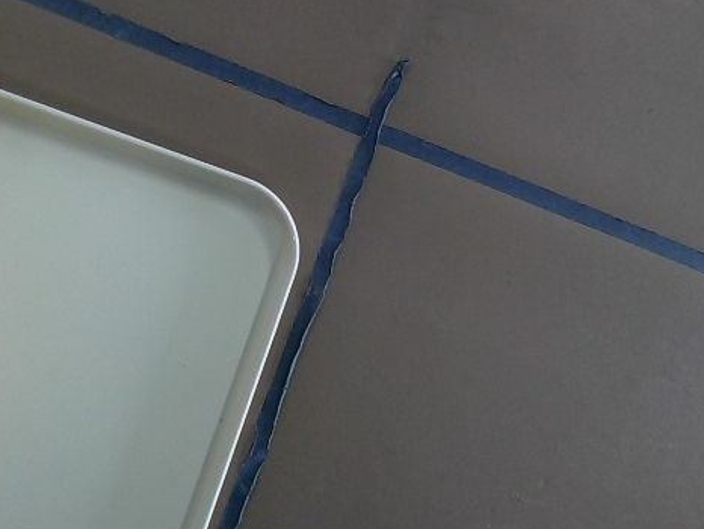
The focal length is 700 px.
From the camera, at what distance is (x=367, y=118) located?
34.3cm

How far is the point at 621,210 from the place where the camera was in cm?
36.2

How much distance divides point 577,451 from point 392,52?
22.2 cm

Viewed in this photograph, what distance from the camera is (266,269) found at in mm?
331

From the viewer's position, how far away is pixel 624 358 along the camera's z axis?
0.360 m

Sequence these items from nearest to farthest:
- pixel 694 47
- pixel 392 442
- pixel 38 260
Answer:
pixel 38 260 → pixel 392 442 → pixel 694 47

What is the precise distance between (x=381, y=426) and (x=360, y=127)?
0.146 m

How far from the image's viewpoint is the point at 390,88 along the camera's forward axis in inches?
13.60

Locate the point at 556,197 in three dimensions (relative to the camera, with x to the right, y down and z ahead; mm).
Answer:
(105, -34, 357)

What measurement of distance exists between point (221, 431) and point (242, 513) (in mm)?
40

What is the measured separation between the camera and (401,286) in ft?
1.128

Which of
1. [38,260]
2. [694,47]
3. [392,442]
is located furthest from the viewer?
[694,47]

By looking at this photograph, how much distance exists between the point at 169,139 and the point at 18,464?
160mm

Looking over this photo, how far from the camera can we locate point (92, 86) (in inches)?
12.78

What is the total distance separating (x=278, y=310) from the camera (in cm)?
32.8

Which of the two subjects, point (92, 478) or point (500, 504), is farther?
point (500, 504)

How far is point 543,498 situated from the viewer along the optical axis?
35.2 cm

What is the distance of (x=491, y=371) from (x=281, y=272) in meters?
0.116

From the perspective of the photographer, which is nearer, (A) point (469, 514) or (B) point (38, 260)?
(B) point (38, 260)

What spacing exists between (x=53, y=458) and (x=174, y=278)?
9.5cm

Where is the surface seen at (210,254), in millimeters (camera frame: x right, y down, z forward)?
(-65, -5, 328)

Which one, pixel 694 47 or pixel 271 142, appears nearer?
pixel 271 142

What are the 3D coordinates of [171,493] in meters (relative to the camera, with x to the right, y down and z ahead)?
(-0.082, 0.104, 0.322)
